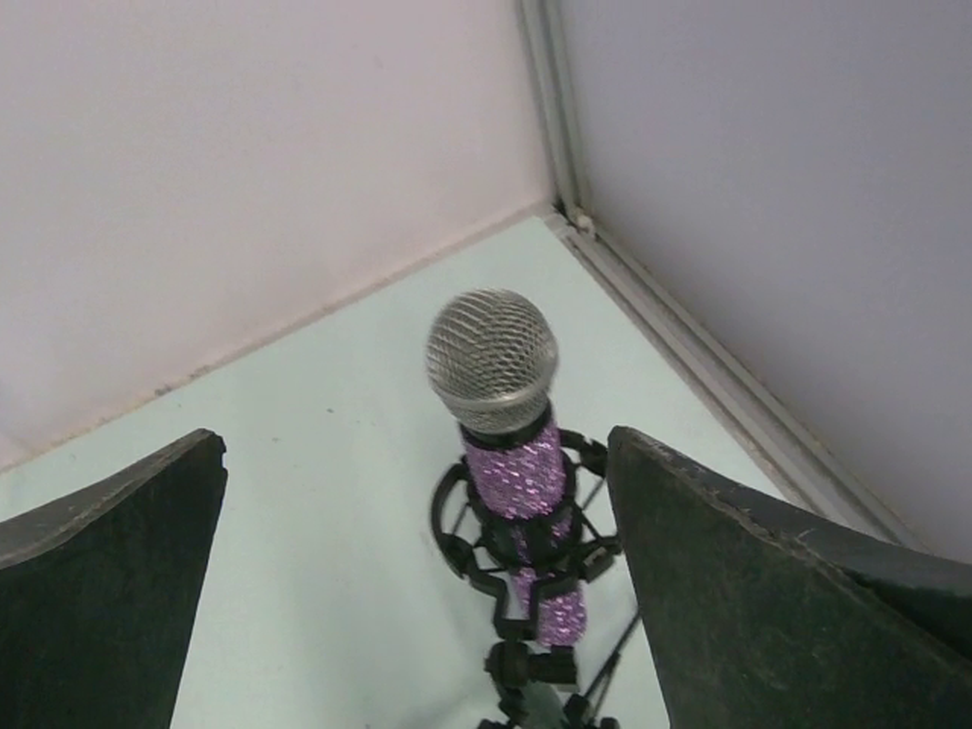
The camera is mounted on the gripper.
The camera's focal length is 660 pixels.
Q1. Should the jaws be shifted right to match up with the purple glitter microphone @ <489, 353>? Answer yes or no.
A1. yes

Q2. how much further forward from fingertips to the purple glitter microphone @ <489, 353>
(Unit: millimeters) Digits only.
A2. 76

